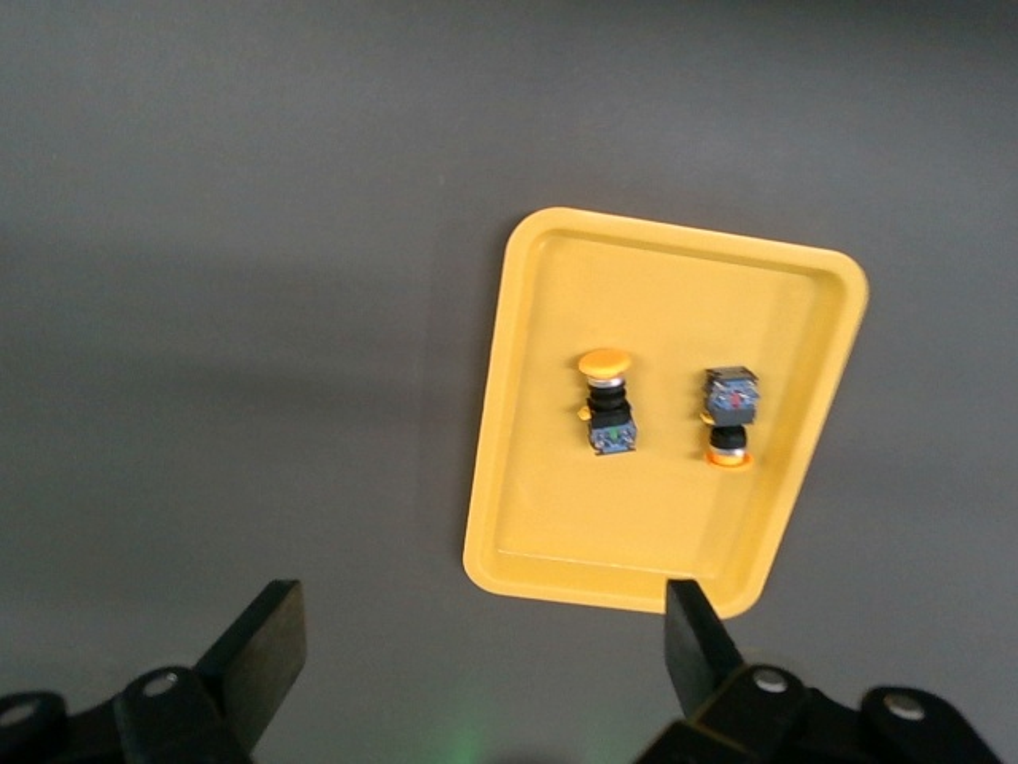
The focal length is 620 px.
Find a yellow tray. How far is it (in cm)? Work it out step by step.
Location: (570, 524)
Endpoints: (485, 393), (815, 445)
Span in pixels = √((815 - 485)² + (445 - 393)²) = 334 px
Real span ≈ 26.6 cm
Depth = focal length · real span / span in pixels = 620 · 26.6 / 334 = 49.4 cm
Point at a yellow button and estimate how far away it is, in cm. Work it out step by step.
Location: (602, 365)
Endpoints: (579, 364), (630, 364)
Span in pixels = 630 - 579 = 51 px
Real span ≈ 3.8 cm
Depth = focal length · real span / span in pixels = 620 · 3.8 / 51 = 46.2 cm
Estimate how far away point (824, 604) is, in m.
0.58
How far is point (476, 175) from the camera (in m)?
0.44
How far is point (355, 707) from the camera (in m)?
0.63
